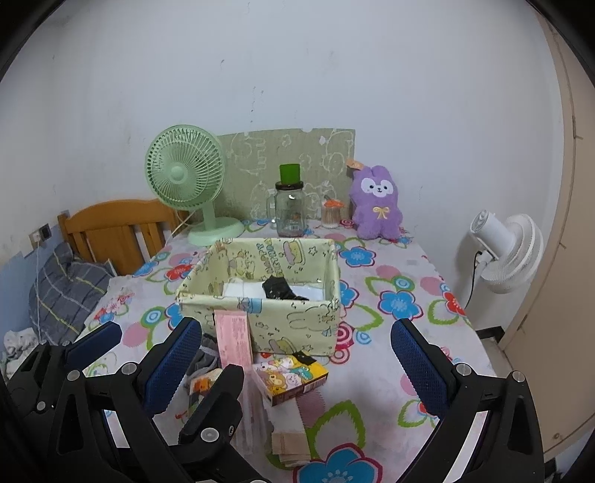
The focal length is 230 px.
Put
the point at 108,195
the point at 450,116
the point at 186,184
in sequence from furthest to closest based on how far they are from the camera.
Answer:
the point at 108,195, the point at 450,116, the point at 186,184

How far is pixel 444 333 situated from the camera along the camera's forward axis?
0.287 metres

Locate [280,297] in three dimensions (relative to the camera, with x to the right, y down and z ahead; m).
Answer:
(-0.022, 0.061, 0.323)

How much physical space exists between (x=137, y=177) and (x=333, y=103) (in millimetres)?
742

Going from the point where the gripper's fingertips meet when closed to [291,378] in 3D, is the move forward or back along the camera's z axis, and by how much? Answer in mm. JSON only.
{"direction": "forward", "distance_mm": 87}

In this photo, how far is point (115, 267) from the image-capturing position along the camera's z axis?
0.870 m

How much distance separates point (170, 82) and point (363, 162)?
2.310 ft

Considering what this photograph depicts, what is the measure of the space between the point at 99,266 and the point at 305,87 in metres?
1.107

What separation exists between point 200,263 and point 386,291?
0.317 metres

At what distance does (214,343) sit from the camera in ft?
0.834

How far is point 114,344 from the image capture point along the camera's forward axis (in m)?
0.120

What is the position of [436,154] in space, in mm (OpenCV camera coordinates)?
(449, -320, 581)

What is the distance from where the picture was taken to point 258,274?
1.295 ft

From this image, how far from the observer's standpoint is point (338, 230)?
638 millimetres

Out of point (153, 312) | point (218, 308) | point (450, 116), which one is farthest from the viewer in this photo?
point (450, 116)

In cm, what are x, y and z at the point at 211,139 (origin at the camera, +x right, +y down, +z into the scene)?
(-18.7, -25.6, 43.8)

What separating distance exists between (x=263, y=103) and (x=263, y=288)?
54.5 cm

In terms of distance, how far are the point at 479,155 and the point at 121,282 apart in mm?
1308

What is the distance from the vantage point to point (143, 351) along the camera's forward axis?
0.278m

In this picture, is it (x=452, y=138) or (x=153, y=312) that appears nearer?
(x=153, y=312)

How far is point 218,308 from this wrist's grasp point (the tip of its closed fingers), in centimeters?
14.9

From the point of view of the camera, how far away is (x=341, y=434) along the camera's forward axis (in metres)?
0.184

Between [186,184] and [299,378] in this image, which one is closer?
[299,378]

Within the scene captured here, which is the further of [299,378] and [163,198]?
[163,198]

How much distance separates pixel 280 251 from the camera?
1.226 feet

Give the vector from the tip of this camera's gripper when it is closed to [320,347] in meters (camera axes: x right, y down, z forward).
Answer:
(0.029, 0.078, 0.137)

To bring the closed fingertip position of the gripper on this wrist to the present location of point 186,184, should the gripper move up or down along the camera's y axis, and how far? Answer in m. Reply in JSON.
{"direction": "up", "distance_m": 0.197}
